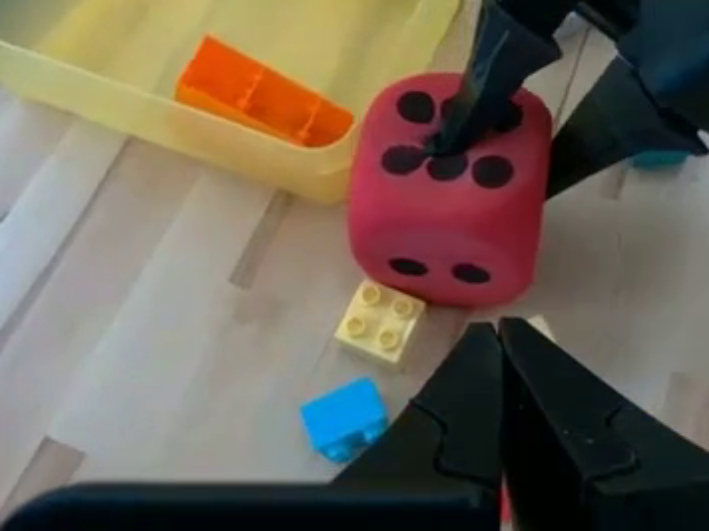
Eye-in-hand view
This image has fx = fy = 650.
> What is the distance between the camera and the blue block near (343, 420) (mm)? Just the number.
264
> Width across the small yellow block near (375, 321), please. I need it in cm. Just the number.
3.3
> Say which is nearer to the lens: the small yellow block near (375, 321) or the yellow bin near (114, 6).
small yellow block
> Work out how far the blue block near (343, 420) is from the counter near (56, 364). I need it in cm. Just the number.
15.2
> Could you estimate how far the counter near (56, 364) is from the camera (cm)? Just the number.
30.9
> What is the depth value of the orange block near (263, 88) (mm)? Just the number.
318
